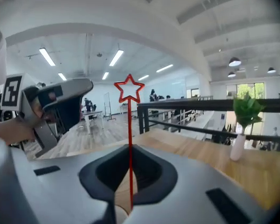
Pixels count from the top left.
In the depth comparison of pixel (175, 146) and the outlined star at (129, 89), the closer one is pixel (175, 146).
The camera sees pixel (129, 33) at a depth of eighty-nine centimetres.
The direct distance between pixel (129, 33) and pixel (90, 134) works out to three hundred thirty-two centimetres.
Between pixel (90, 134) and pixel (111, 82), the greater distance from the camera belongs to pixel (111, 82).
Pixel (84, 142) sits two hundred seven centimetres from the camera.
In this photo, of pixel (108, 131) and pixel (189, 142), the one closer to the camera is pixel (189, 142).
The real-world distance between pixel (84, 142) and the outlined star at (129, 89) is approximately five hundred twelve centimetres.
